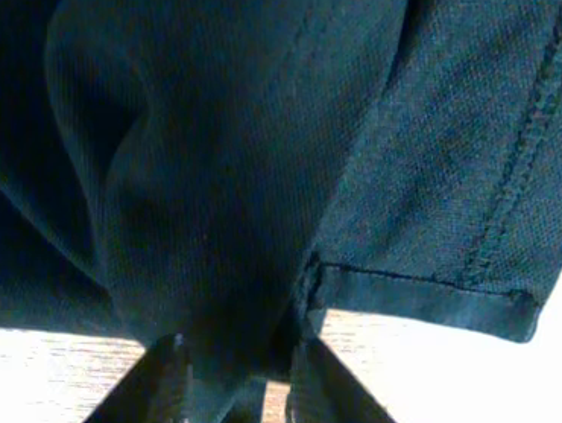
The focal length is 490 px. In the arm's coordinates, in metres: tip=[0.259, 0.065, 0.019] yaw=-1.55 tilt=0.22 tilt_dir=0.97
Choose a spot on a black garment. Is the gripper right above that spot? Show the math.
Black garment: at (213, 136)
Going straight down, the gripper lands at: (244, 333)
Error right in the image ≈ -0.006 m
Error up in the image ≈ 0.042 m
Image right, in the arm's axes = (cos(yaw), sin(yaw)) = (cos(-1.55), sin(-1.55)) = (0.021, -1.000)
Image up, in the arm's axes = (-sin(yaw), cos(yaw)) = (1.000, 0.021)
Move = error right * image right + error up * image up = -0.006 * (0.021, -1.000) + 0.042 * (1.000, 0.021) = (0.042, 0.007) m
New position = tip + move = (0.259, 0.065) + (0.042, 0.007) = (0.301, 0.072) m
Length of the move = sqrt(0.042^2 + 0.007^2) = 0.043 m
Lined up (within 0.02 m)? 0.043 >= 0.02, so no
